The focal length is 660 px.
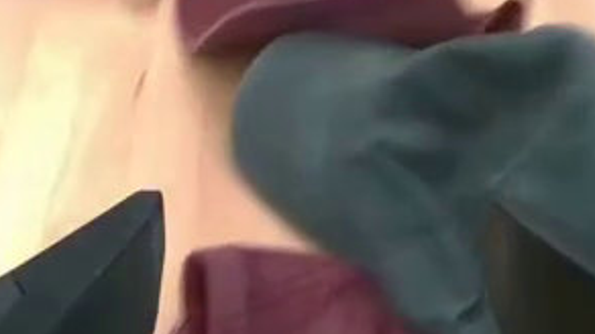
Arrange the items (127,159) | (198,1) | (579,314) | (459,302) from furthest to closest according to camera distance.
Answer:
(198,1) → (127,159) → (459,302) → (579,314)

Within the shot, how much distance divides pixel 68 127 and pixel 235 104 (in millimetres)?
122

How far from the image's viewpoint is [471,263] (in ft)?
1.302

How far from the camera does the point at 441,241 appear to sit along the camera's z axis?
1.335 ft

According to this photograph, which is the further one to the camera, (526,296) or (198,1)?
(198,1)

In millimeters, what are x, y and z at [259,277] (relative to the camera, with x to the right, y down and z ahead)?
(-24, 67, 411)

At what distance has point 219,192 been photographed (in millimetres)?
453

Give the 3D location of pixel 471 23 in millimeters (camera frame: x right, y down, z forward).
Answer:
(132, -110, 509)

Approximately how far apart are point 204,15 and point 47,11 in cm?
12.9

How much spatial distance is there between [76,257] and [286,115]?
14.59 inches

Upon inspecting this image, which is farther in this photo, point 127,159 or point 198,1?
point 198,1

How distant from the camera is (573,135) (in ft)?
1.413

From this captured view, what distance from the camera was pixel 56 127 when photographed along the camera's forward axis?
464mm

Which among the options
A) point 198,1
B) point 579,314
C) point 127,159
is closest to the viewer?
point 579,314

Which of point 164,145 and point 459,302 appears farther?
point 164,145

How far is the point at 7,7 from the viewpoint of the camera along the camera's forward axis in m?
0.518

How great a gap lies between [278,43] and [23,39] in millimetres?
204

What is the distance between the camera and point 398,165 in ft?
1.398

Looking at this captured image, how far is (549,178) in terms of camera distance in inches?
16.16

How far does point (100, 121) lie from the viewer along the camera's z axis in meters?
0.471

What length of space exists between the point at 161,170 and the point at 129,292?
37.6cm

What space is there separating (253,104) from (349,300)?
0.147 m

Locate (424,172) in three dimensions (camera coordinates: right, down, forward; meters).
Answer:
(0.081, 0.002, 0.433)
